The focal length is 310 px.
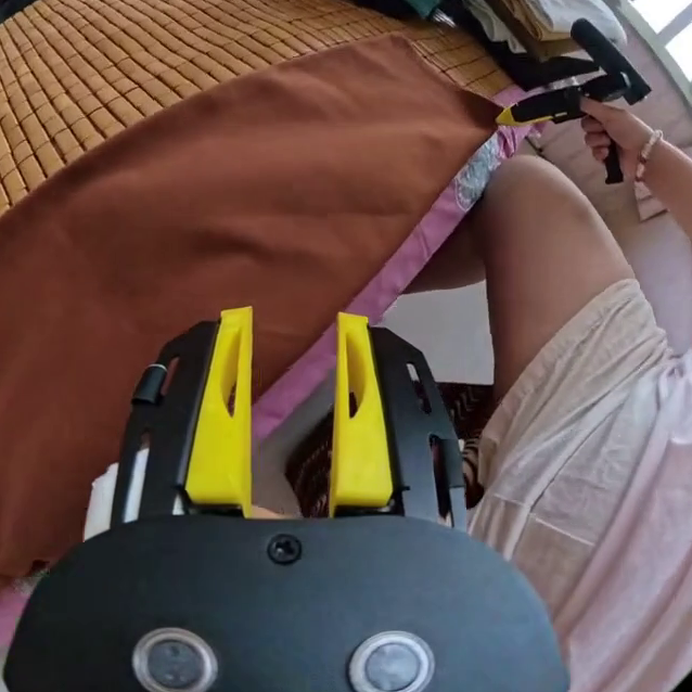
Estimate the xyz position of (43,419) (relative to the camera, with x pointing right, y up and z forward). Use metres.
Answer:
(-0.243, -0.071, 0.168)

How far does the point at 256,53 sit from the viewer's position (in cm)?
26.4

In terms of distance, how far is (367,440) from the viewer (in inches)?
3.06

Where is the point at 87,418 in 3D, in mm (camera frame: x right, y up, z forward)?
(-202, -65, 184)

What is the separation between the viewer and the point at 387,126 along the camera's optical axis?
29.7cm

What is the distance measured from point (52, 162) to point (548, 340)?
1.769 ft

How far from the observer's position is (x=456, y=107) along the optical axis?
0.350 meters

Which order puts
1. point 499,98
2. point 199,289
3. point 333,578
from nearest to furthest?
point 333,578, point 199,289, point 499,98

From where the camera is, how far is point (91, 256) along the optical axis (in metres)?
0.184

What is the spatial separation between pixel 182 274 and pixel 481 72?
0.645 m

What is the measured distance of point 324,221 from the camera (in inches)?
10.17

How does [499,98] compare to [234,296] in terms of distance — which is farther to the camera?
[499,98]

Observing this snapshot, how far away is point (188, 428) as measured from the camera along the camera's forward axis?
0.231 ft

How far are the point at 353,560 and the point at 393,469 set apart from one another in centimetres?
2.7

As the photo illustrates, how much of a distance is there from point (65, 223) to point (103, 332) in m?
0.107

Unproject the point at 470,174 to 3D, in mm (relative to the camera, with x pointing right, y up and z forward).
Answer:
(180, 228, 363)

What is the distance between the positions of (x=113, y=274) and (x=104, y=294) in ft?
0.057

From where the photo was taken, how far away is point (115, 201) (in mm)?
191

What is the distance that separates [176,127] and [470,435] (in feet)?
1.483

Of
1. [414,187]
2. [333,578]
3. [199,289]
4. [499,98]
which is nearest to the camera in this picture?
[333,578]

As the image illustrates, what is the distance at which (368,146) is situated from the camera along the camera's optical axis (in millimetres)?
283

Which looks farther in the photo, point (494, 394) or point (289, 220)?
point (494, 394)
